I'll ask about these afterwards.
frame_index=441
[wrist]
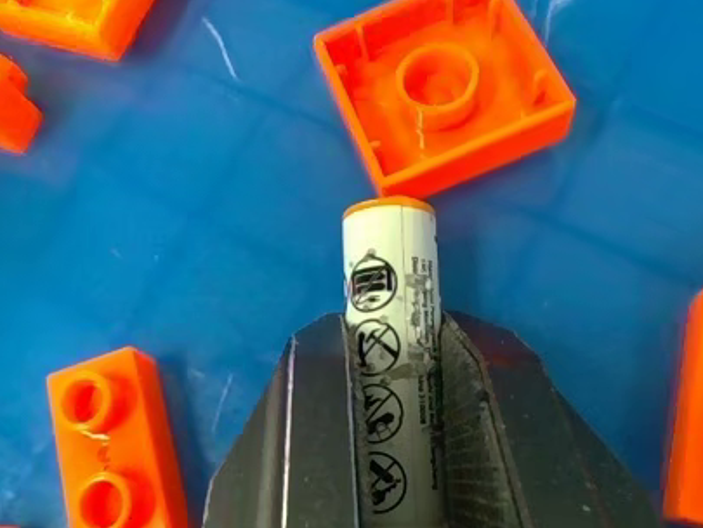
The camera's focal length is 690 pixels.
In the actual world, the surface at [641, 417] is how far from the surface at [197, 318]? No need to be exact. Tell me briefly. About 3 in apart.
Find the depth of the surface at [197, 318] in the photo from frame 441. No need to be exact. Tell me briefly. Somewhere near 5 in.
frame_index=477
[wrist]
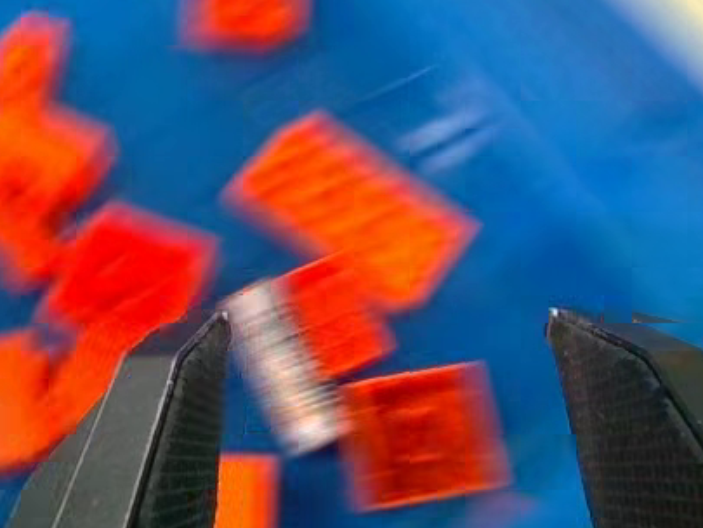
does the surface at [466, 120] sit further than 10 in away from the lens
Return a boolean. False
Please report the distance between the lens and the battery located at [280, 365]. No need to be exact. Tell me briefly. Estimated at 7 in.
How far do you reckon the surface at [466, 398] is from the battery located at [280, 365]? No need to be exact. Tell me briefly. Somewhere around 2 in.
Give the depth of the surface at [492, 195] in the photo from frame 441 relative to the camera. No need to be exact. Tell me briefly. The camera is 5 in from the surface at [492, 195] in the photo from frame 441.
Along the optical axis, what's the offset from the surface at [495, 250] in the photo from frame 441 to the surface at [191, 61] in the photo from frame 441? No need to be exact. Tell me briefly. Roughly 1 in farther from the camera.
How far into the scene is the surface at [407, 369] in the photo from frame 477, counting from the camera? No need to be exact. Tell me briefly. Roughly 7 in.
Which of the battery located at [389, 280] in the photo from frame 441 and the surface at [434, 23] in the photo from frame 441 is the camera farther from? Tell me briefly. the surface at [434, 23] in the photo from frame 441
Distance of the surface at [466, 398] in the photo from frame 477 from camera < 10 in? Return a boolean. True
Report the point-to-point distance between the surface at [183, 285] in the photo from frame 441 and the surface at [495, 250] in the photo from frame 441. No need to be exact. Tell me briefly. I'd say 2 in.
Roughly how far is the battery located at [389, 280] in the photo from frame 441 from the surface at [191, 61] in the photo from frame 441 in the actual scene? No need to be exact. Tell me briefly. The distance is about 3 in.
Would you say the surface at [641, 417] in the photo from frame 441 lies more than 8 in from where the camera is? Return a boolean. False
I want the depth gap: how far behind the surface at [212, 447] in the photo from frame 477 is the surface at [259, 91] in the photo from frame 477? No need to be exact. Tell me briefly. The surface at [259, 91] in the photo from frame 477 is farther by 5 in.
